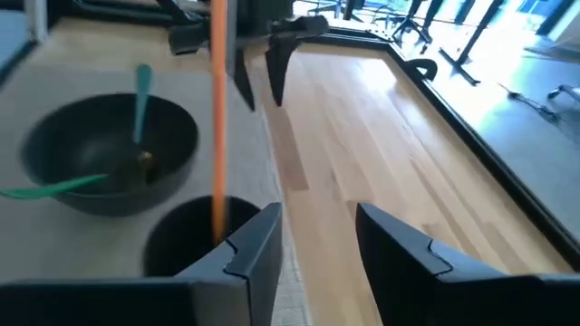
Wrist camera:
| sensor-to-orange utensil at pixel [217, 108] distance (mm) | 164 |
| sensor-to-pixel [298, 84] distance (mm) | 568 |
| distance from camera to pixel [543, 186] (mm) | 2009 |
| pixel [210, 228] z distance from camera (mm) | 201 |
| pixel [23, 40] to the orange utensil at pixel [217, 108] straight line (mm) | 571 |
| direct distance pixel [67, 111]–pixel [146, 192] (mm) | 139 |
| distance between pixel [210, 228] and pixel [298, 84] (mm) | 423 |
